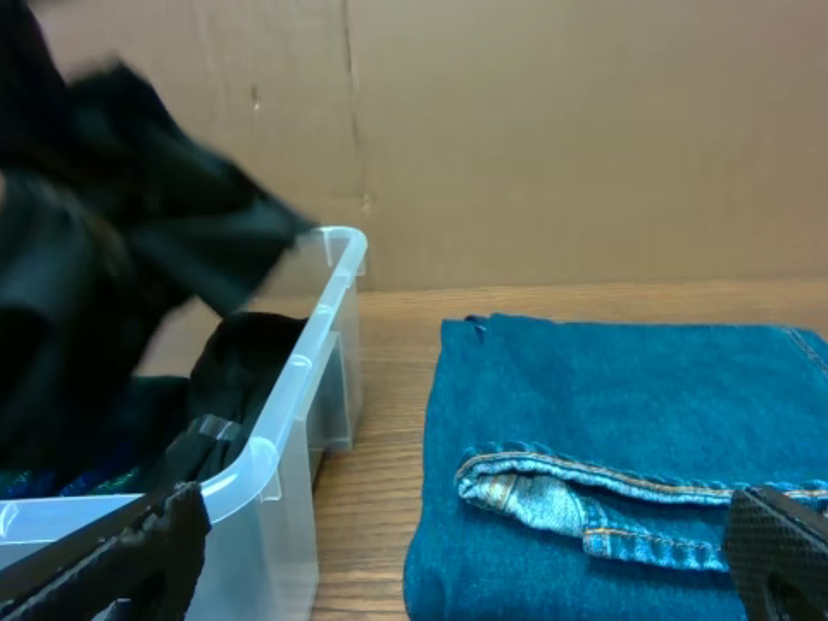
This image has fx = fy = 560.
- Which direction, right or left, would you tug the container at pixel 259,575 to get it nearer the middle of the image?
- Right
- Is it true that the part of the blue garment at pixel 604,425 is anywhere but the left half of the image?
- Yes
